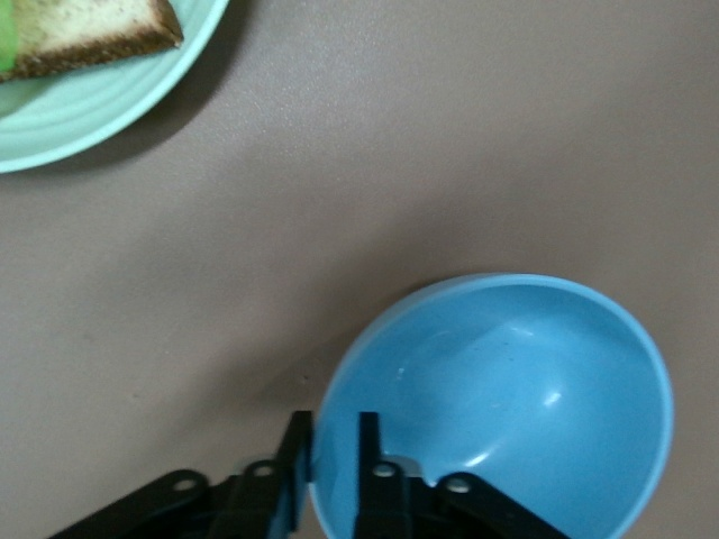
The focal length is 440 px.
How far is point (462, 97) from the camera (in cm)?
17.4
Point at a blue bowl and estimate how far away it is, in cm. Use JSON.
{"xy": [522, 382], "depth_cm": 18.3}
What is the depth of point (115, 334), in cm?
18.1
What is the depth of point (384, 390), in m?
0.179
